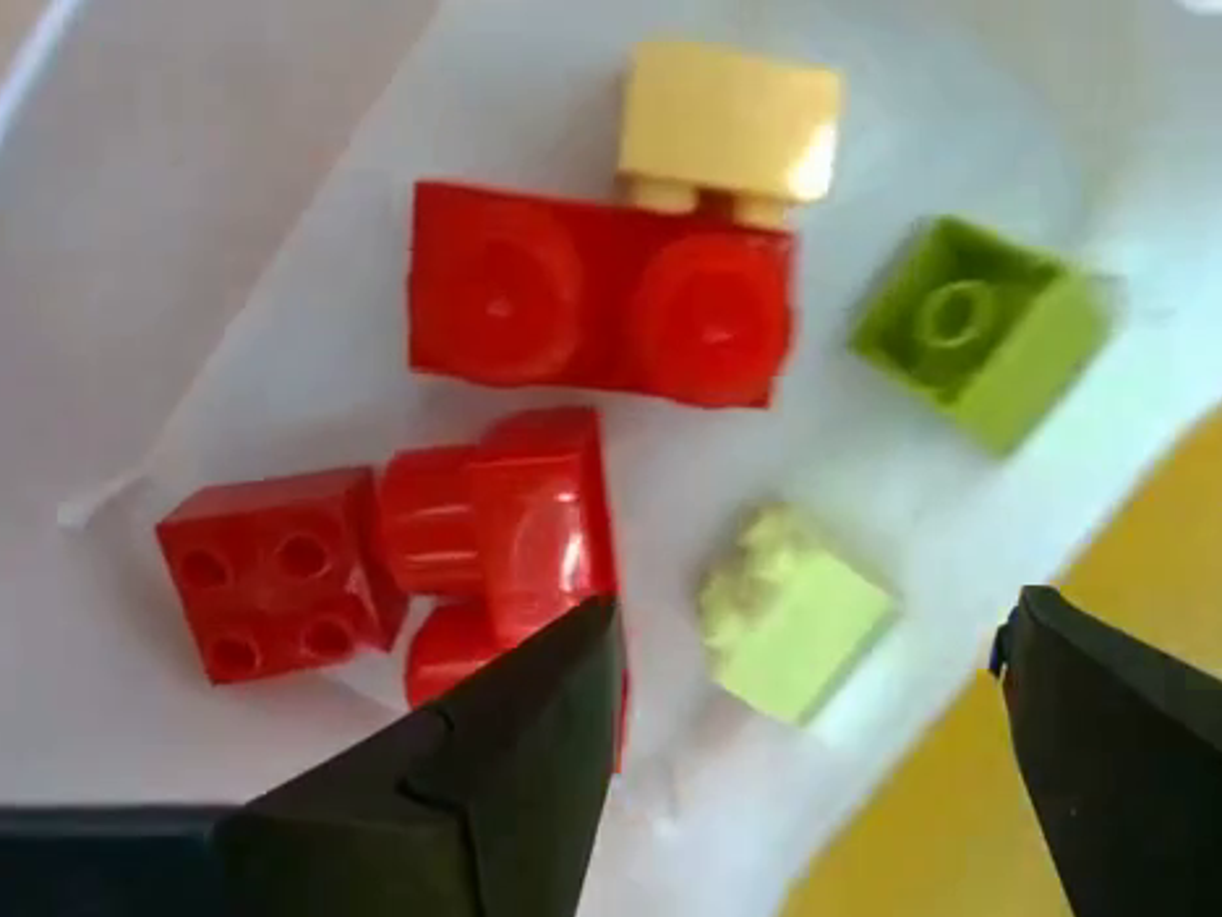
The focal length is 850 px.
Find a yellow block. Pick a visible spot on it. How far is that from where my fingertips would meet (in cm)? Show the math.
Where the fingertips would meet: at (811, 626), depth ≈ 11.0 cm
Yellow block: at (727, 118), depth ≈ 12.4 cm
Forward = object depth - fingertip depth = 12.4 - 11.0 = 1.4 cm
Right of the fingertips ≈ -1.1 cm
Down from the fingertips ≈ -7.2 cm
Straight-line distance = sqrt(forward^2 + right^2 + down^2) = sqrt(1.4^2 + (-1.1)^2 + (-7.2)^2) = 7.4 cm
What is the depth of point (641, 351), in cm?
12.9
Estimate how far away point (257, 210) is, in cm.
14.3
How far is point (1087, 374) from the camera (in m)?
0.153
